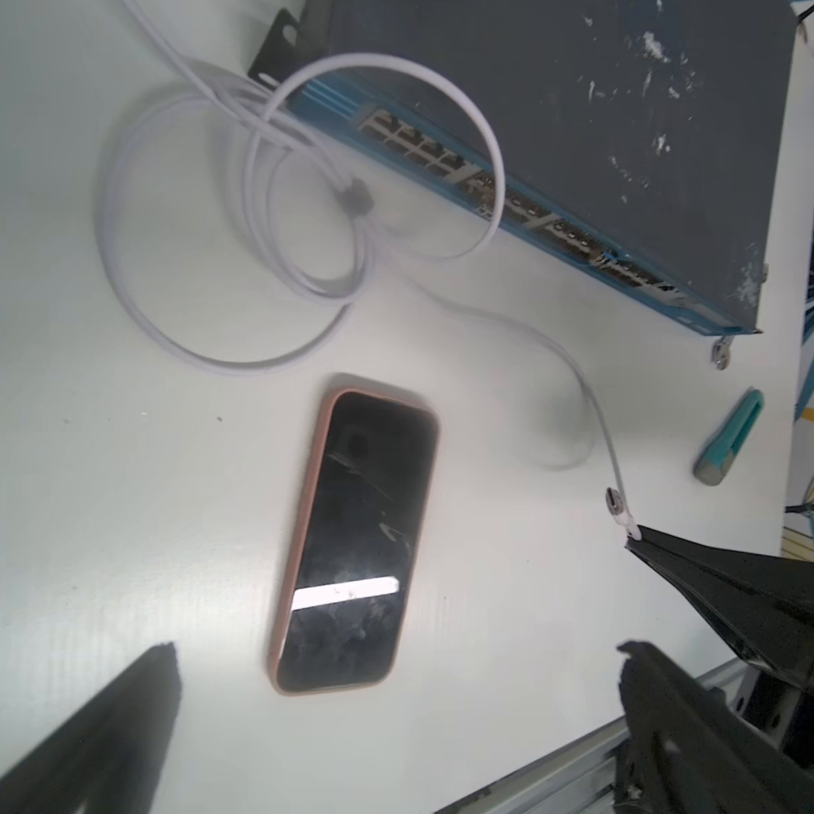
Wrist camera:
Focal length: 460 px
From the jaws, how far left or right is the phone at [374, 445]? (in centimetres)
left 1.3

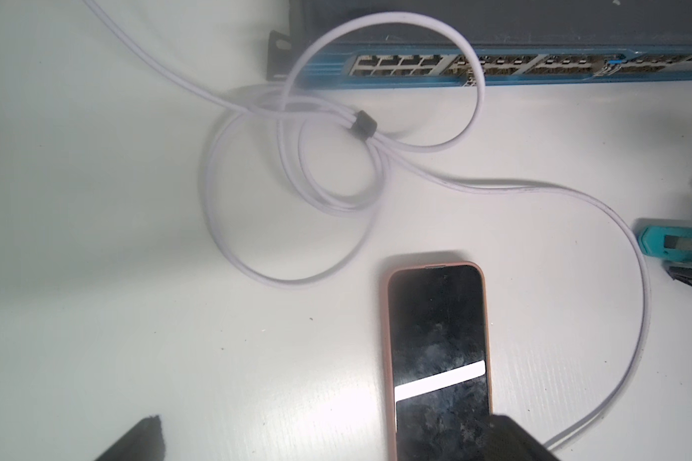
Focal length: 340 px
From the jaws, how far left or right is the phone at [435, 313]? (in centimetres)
right 7.6

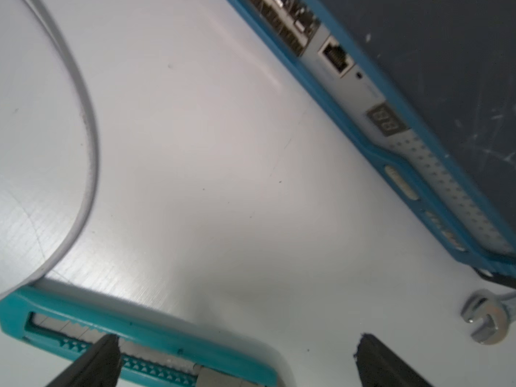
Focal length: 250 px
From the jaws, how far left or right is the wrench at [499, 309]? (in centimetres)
right 15.8

